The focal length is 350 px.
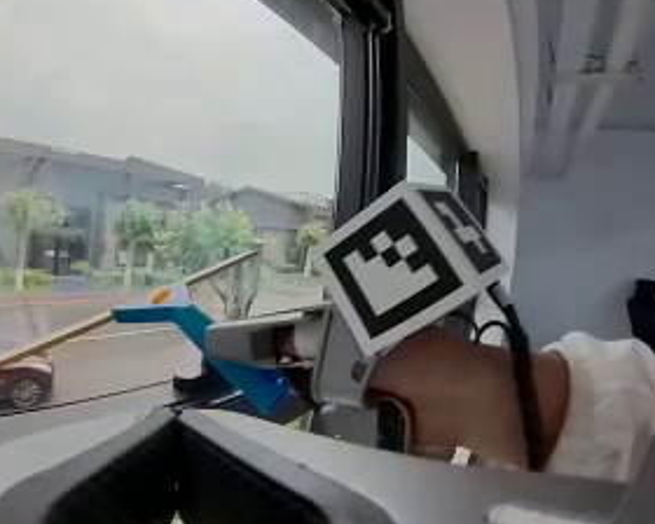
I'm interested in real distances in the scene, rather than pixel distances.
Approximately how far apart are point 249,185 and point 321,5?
0.471 metres

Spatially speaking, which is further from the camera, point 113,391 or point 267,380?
point 113,391

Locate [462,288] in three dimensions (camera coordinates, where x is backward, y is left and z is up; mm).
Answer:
(-170, -61, -12)

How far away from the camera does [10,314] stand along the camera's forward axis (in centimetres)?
25.6

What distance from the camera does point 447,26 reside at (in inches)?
37.93

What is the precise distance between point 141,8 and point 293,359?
17.43 inches

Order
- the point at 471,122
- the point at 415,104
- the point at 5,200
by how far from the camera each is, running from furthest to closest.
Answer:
1. the point at 471,122
2. the point at 415,104
3. the point at 5,200

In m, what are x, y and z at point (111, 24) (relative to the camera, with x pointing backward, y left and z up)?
(-0.306, 0.226, 0.285)

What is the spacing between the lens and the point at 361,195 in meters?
0.781

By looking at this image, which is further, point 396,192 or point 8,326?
point 8,326

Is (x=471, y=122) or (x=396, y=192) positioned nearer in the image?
(x=396, y=192)

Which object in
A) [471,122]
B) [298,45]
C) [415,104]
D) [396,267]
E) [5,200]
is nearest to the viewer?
[396,267]

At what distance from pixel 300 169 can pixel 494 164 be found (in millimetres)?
2308

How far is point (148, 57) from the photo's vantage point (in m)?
0.361

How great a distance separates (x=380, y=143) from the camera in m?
0.776

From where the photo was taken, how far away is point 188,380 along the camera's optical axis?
414 millimetres

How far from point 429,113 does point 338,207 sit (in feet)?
3.239

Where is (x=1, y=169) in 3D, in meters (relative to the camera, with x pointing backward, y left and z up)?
(-0.228, 0.298, 0.090)

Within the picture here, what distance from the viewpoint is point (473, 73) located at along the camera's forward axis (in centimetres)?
124.6

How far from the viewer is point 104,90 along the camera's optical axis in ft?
1.037

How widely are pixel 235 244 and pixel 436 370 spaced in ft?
1.375

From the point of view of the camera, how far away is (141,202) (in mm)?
388

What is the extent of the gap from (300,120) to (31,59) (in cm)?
50.0
